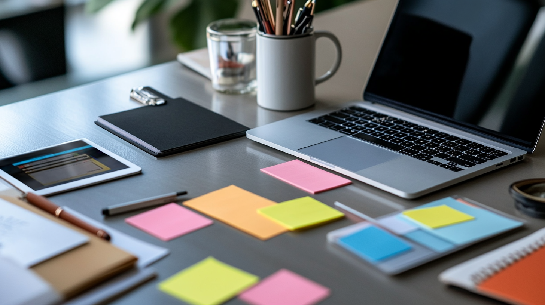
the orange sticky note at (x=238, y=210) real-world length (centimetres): 11.5
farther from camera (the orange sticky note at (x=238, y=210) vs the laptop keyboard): laptop keyboard
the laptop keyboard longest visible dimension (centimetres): 25.7
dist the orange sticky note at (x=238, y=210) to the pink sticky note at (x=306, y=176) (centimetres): 11.4
